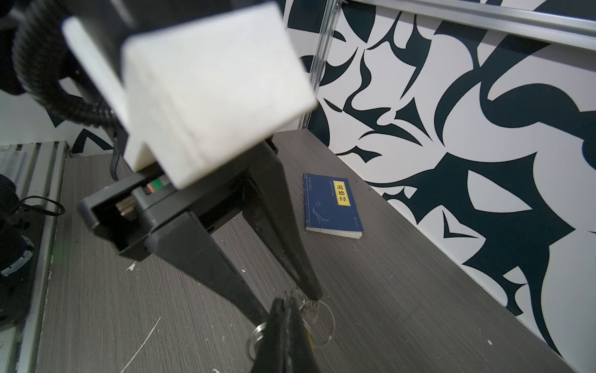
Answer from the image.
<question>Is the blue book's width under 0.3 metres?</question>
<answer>Yes.</answer>
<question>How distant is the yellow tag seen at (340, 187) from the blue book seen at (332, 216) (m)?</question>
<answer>Approximately 0.113 metres.</answer>
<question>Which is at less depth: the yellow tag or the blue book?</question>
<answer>The blue book.</answer>
